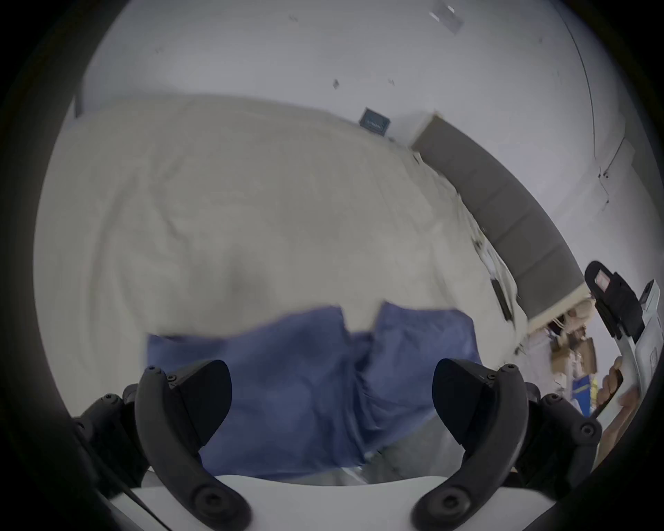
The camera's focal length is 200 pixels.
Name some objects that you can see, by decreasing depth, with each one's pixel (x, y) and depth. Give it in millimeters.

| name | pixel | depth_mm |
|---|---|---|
| dark blue box | [371, 120] | 930 |
| blue cloth garment | [311, 395] | 173 |

